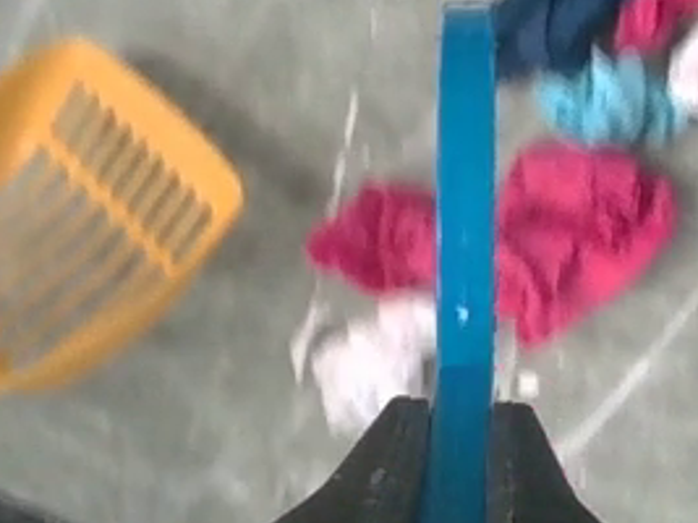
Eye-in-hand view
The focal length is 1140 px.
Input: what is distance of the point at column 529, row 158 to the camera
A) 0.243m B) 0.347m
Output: B
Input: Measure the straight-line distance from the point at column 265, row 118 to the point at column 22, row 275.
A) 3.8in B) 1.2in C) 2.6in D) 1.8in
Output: A
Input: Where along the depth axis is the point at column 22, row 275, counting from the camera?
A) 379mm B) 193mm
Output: A
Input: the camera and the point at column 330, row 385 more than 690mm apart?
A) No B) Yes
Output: A
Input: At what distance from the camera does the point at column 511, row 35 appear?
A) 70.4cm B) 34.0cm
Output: B
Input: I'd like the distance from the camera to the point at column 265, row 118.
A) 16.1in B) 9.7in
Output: A
